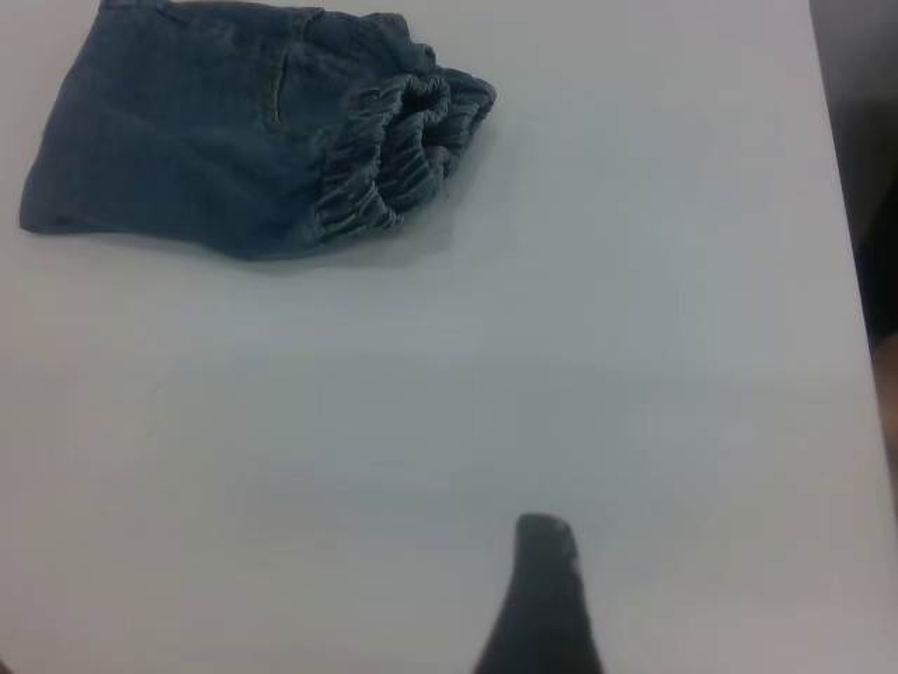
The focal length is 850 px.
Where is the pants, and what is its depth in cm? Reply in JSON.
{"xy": [183, 139], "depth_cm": 54.7}
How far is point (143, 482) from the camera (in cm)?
43.8
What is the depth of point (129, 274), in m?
0.509
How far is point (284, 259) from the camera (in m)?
0.512
